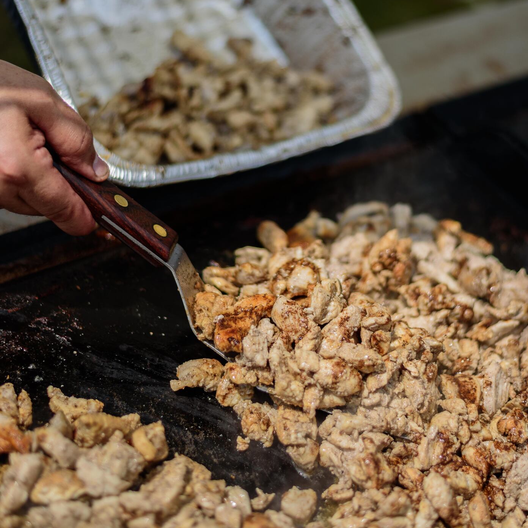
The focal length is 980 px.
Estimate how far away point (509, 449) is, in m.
0.585
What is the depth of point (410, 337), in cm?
60.5
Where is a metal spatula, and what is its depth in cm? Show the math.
Pixel: (140, 235)
Opposite edges: (58, 161), (229, 357)
Apparent size = sqrt((229 - 58)**2 + (357 - 161)**2) = 260 px
Real size ~ 16.0 cm
Distance = focal length * real size / apparent size = 980 * 16.0 / 260 = 60.3 cm
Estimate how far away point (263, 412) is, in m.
0.588
